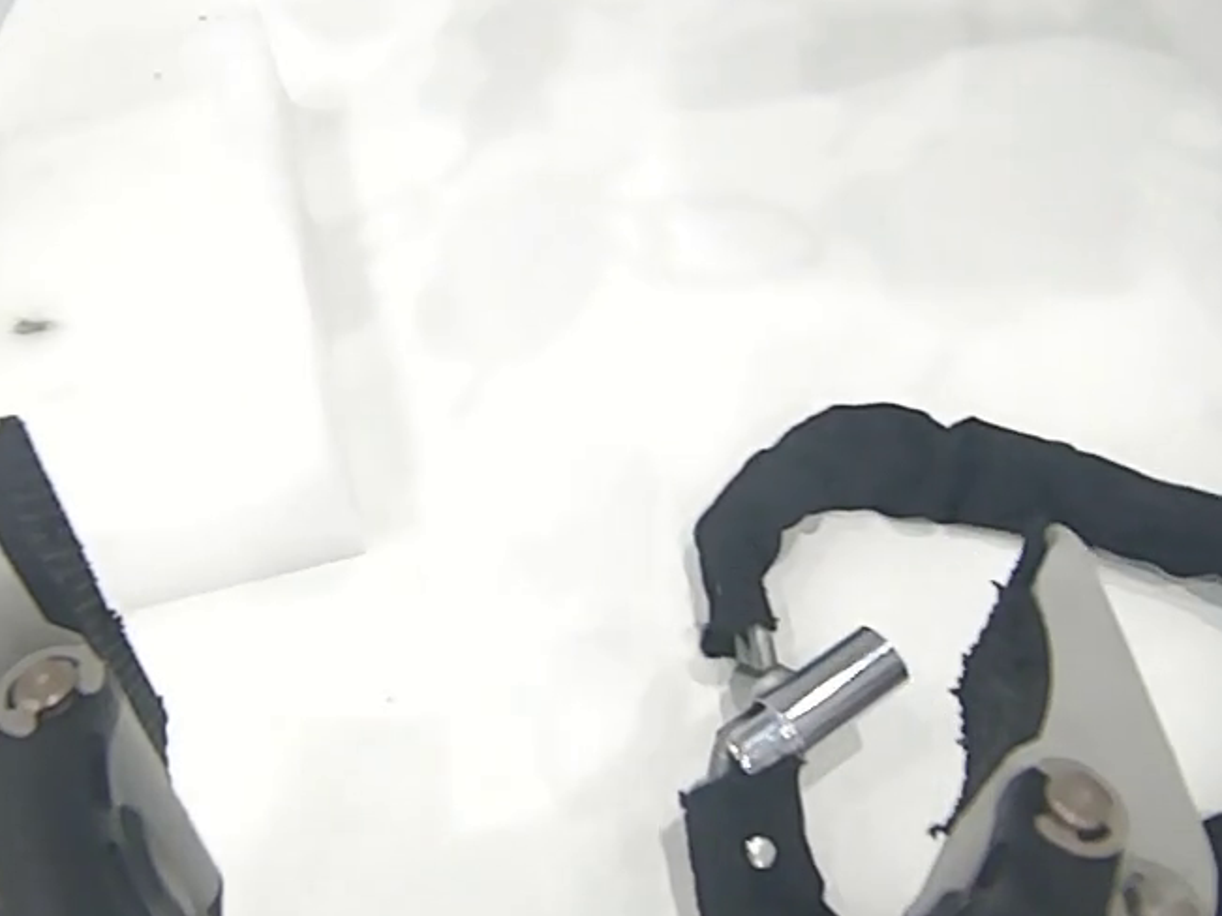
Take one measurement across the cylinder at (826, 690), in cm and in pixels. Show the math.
True span ~ 5.0 cm
Edge pixels: (731, 757), (892, 644)
Span in pixels = sqrt((892 - 731)**2 + (757 - 644)**2) = 197 px
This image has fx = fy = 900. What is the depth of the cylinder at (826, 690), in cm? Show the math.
Depth = focal length * true span / span in pixels = 900 * 5.0 / 197 = 22.8 cm
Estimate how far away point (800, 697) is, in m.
0.222
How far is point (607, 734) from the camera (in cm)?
25.7
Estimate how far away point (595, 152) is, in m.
0.397
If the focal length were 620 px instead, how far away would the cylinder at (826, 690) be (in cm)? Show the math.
Depth = focal length * true span / span in pixels = 620 * 5.0 / 197 = 15.7 cm
